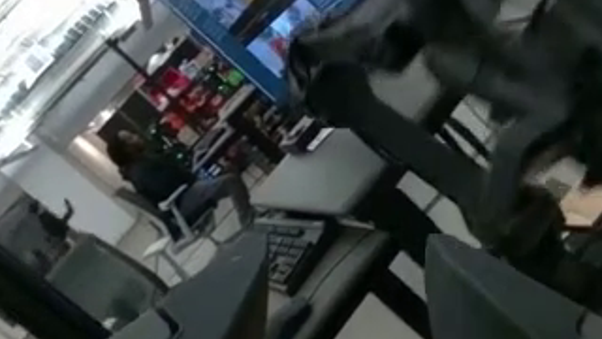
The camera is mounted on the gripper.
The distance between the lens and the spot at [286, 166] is 1.5 m.
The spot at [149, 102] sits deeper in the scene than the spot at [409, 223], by 3.4 m.
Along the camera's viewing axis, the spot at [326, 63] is 0.6 m out.
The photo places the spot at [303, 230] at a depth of 1.2 m.
